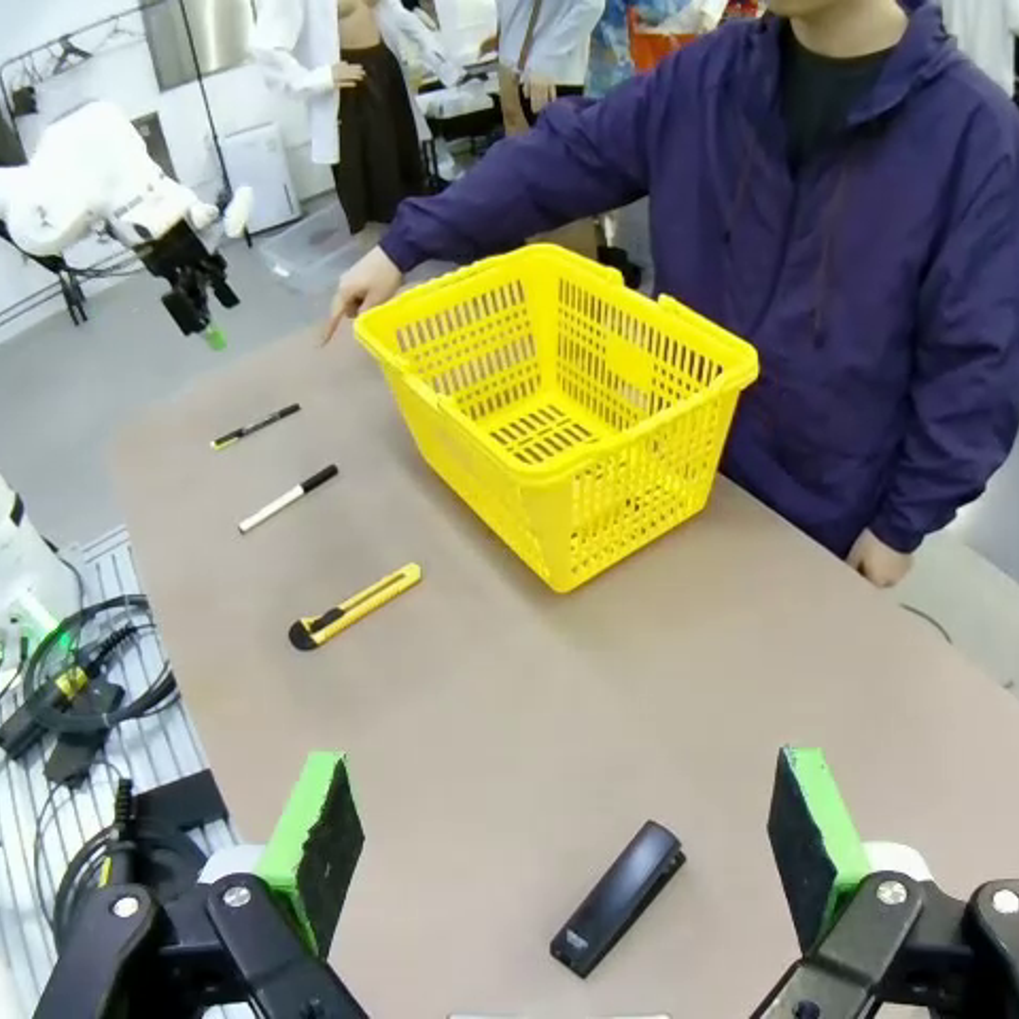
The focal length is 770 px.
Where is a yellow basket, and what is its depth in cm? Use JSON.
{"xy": [570, 402], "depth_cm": 92.6}
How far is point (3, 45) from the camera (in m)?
2.633
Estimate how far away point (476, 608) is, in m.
0.725
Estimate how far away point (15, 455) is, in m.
2.680
